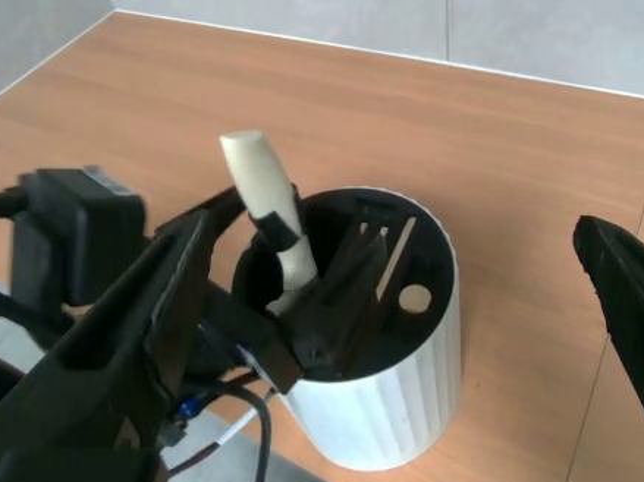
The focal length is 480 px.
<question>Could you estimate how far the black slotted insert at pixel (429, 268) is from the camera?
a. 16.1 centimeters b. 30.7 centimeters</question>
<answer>b</answer>
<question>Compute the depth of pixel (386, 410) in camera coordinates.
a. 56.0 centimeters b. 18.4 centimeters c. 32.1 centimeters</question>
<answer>c</answer>
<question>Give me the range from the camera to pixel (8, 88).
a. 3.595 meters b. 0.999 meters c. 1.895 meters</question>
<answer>b</answer>
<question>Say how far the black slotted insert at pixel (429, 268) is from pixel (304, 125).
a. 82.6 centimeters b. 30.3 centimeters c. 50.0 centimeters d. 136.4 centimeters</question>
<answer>c</answer>
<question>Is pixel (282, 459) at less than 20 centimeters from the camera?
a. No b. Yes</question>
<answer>a</answer>
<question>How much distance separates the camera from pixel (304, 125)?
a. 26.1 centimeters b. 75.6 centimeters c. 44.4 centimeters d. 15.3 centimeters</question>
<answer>b</answer>
